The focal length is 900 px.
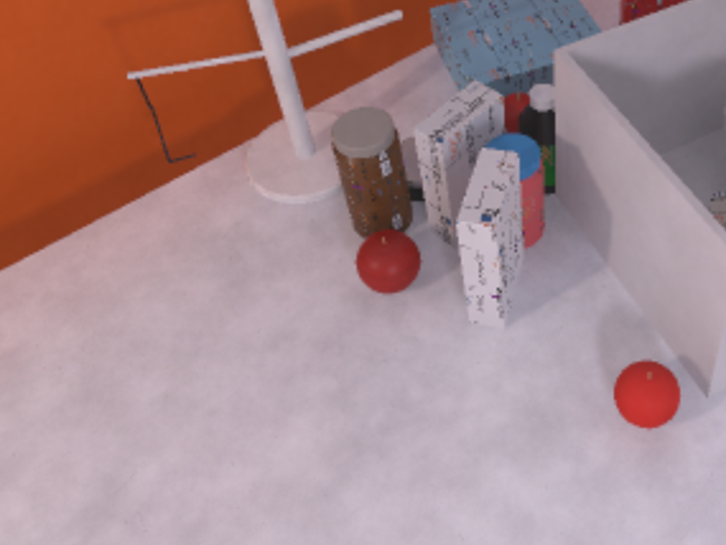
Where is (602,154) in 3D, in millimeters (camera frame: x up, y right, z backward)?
(113, 231, -846)

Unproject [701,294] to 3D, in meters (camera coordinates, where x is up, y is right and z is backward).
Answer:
(-0.022, 0.296, -0.763)

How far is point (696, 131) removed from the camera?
40.43 inches

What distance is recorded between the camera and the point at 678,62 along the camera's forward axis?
923mm

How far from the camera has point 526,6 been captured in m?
1.151

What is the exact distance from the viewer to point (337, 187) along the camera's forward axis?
107.6 cm

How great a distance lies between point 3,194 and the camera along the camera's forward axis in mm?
1162

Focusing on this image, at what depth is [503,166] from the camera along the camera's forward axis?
2.772 ft

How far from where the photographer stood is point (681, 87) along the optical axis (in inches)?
37.65

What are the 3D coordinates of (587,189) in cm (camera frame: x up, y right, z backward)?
(8.5, 23.5, -92.4)

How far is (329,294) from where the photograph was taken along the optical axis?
99.9cm

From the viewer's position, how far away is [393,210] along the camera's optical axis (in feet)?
3.241
